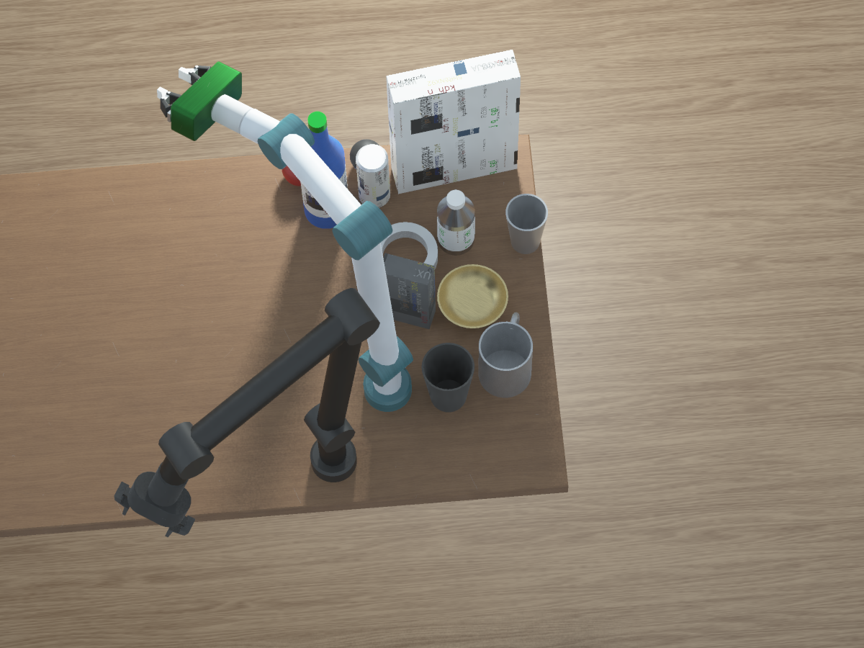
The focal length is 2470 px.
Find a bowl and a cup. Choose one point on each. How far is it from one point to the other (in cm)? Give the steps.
Bowl: pixel (472, 296), depth: about 409.2 cm
Cup: pixel (448, 375), depth: about 401.7 cm
Difference in the image plane: about 13.6 cm
Depth difference = 409.2 - 401.7 = 7.5 cm
Total distance = sqrt(difference in the image plane^2 + depth difference^2) = sqrt(13.6^2 + 7.5^2) = 15.5 cm
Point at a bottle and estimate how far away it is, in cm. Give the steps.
Pixel: (456, 223)
Edge pixels: (437, 222), (474, 222)
Span in pixels = 474 - 437 = 37 px
Real span: about 6.0 cm
Depth = focal length * real span / span in pixels = 2470 * 6.0 / 37 = 400.5 cm
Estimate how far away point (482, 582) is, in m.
4.625
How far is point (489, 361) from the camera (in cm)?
404.2
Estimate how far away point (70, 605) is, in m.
4.615
